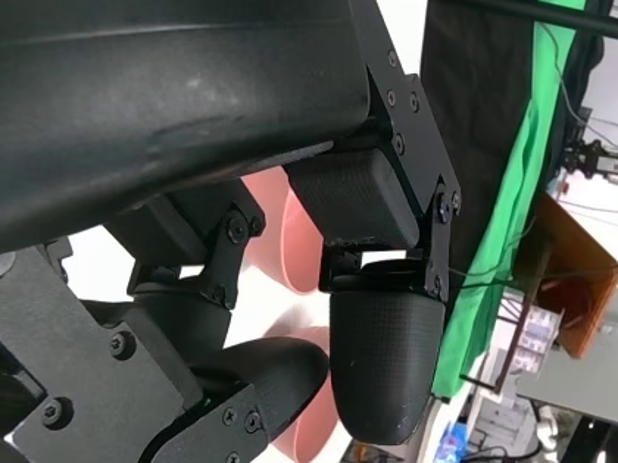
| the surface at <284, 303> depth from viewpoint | 19.1 inches |
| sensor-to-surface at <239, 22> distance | 3.1 inches |
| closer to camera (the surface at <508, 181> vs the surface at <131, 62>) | the surface at <131, 62> |
